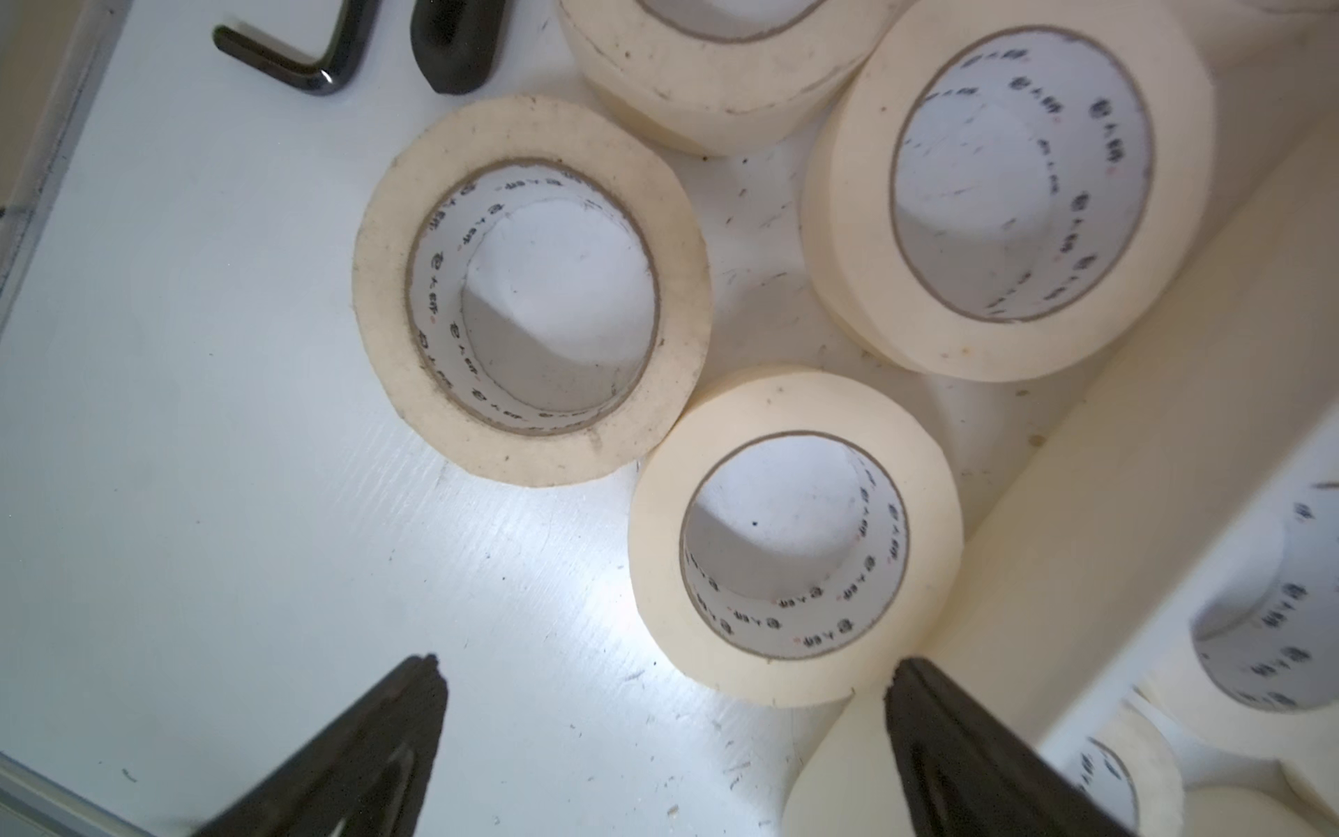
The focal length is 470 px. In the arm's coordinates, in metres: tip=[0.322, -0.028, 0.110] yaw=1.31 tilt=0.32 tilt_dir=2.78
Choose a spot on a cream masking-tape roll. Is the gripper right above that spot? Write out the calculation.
Cream masking-tape roll: pixel (532, 280)
Spot straight below the gripper: (660, 538)
Error right in the picture: about -0.049 m
Error up in the picture: about 0.085 m
Picture right, in the arm's axes = (cos(yaw), sin(yaw)) = (cos(1.31), sin(1.31)) = (0.258, 0.966)
Picture up, in the arm's axes = (-sin(yaw), cos(yaw)) = (-0.966, 0.258)
Move = error right * picture right + error up * picture up = -0.049 * (0.258, 0.966) + 0.085 * (-0.966, 0.258) = (-0.095, -0.025) m
Target = tip + move = (0.322, -0.028) + (-0.095, -0.025) = (0.227, -0.053) m
Length of the move = sqrt((-0.095)^2 + (-0.025)^2) = 0.098 m
Lined up (within 0.02 m)? 0.098 >= 0.02, so no
